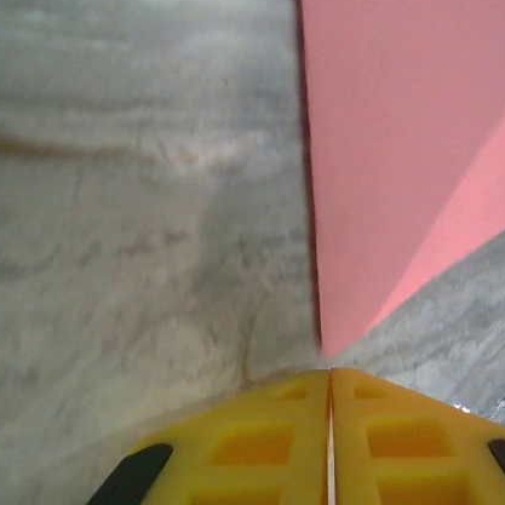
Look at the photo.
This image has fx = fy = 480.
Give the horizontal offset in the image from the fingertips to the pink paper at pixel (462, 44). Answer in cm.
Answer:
It comes to 2.3 cm to the right.
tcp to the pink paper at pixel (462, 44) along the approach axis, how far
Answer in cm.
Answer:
Around 1.8 cm forward.
